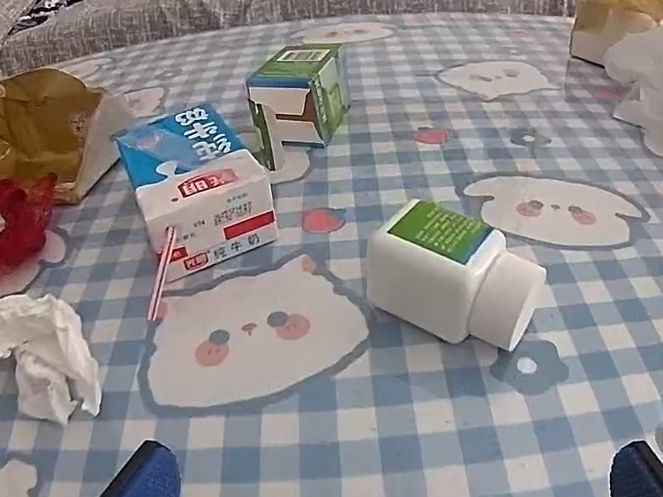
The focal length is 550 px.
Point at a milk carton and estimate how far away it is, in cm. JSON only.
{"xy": [192, 172], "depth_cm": 25.7}
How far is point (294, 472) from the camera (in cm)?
18.8
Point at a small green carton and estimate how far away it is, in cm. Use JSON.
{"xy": [300, 85], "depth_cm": 32.1}
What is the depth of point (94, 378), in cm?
19.7
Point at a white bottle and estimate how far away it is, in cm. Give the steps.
Position in the image: (442, 272)
Endpoints: (371, 237), (532, 314)
Span in the image = sqrt((532 - 371)^2 + (314 - 237)^2) = 178 px
Actual span: about 7.1 cm
Distance from the camera = focal length * actual span / span in the image = 550 * 7.1 / 178 = 21.9 cm
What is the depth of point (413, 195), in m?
0.31
